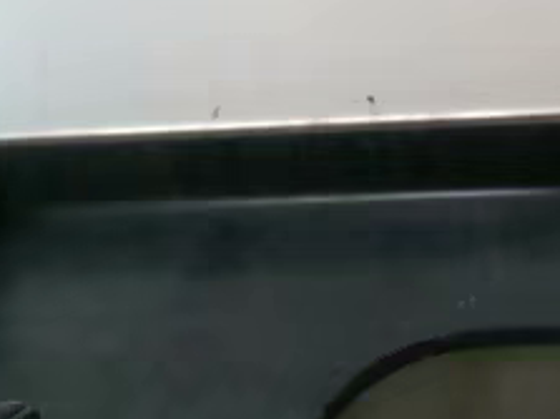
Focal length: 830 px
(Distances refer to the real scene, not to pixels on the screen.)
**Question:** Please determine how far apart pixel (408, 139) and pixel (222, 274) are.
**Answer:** 138 mm

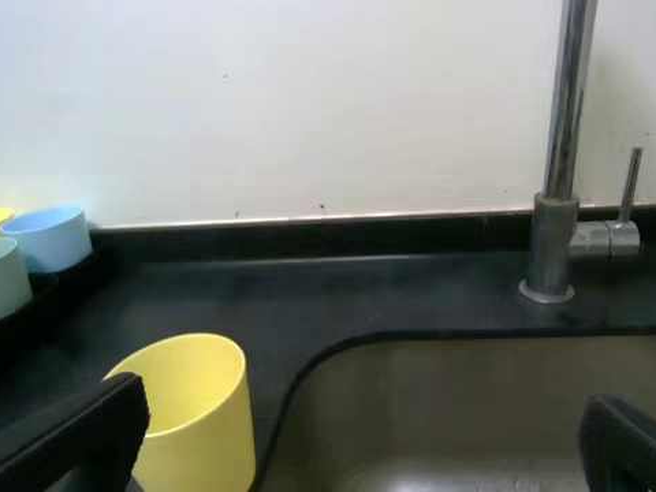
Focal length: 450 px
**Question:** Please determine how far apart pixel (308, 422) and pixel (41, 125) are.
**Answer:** 448 mm

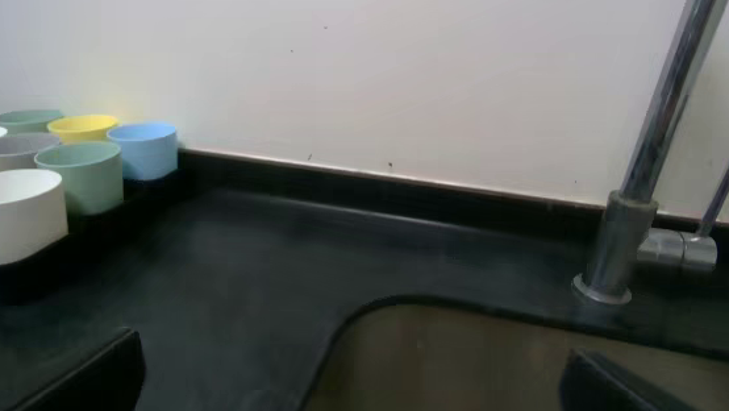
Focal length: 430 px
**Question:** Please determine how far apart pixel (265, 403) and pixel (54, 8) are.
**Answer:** 571 mm

